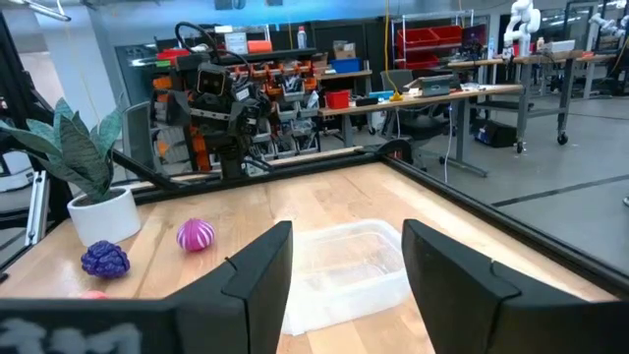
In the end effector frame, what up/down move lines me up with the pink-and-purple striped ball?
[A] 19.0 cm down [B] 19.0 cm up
A
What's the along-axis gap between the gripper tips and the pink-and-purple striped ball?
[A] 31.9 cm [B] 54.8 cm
A
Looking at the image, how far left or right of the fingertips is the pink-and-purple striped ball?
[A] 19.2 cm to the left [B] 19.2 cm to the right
A
